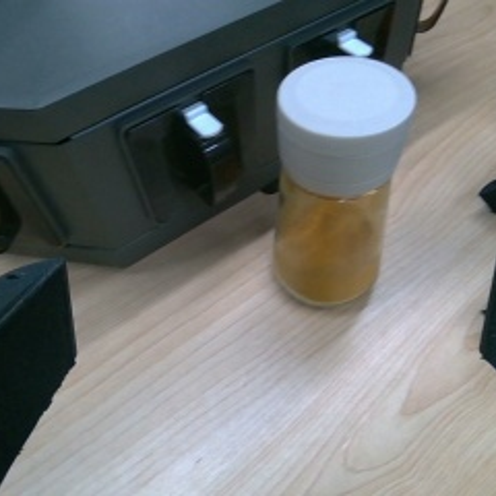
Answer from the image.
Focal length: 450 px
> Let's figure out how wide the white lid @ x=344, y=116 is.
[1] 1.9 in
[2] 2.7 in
1
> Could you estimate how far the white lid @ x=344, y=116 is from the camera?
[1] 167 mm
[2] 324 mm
1
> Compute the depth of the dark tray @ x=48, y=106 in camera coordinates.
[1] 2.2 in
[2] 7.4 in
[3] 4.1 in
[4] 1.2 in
2
